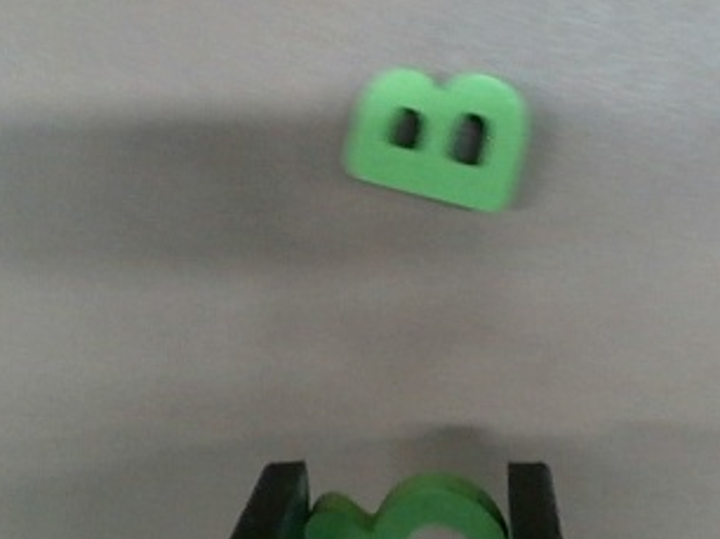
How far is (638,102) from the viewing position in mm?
164

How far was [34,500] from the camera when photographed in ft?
0.627

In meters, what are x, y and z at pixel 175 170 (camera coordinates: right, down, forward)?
(-0.034, -0.019, 0.176)

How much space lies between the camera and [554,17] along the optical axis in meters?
0.162

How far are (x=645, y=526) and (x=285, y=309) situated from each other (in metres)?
0.082

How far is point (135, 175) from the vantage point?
0.177 metres

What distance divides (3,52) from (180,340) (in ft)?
0.207

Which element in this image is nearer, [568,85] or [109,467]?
[568,85]

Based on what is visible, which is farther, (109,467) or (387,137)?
(109,467)

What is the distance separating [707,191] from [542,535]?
0.073 meters

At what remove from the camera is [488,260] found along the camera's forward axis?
0.172 meters

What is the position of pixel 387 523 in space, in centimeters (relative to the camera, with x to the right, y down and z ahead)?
(0.5, 4.2, 15.8)

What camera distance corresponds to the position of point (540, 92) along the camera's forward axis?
0.165 metres

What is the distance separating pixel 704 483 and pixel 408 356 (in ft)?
0.207

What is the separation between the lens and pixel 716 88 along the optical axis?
0.530ft

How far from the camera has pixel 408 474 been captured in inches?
7.16

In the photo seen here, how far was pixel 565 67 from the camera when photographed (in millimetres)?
164

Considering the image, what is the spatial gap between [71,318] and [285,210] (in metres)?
0.046

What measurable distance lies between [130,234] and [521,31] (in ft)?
0.272

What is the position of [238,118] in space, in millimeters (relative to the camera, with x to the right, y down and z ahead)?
(-22, -28, 172)
